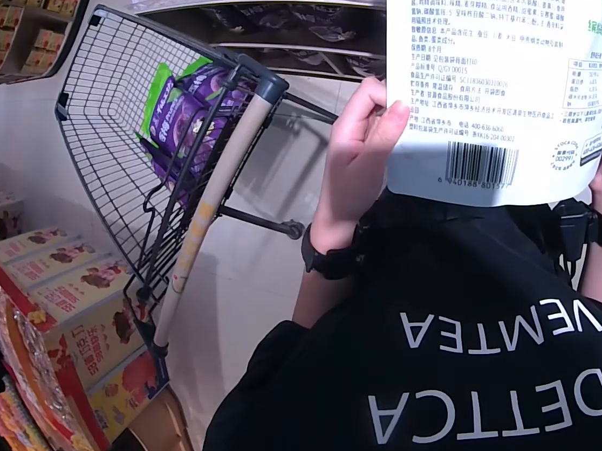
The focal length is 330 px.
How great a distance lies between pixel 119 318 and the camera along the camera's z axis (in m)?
1.46

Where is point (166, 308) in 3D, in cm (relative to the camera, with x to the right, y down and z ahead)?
(-22.6, 13.2, 49.8)

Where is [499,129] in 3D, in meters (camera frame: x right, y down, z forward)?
(0.121, -0.061, 0.173)

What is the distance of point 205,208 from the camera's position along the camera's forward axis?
17.01 inches

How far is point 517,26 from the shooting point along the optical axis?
13.3 centimetres

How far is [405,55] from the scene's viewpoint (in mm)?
181

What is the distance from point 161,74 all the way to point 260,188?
0.76m

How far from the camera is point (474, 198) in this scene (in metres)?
0.21

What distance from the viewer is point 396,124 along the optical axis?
0.20 m

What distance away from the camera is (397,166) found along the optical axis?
0.23 m

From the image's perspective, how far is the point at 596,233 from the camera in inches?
8.97

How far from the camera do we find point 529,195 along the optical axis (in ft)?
0.64

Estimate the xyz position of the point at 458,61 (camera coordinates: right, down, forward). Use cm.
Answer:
(8.8, -9.8, 16.2)
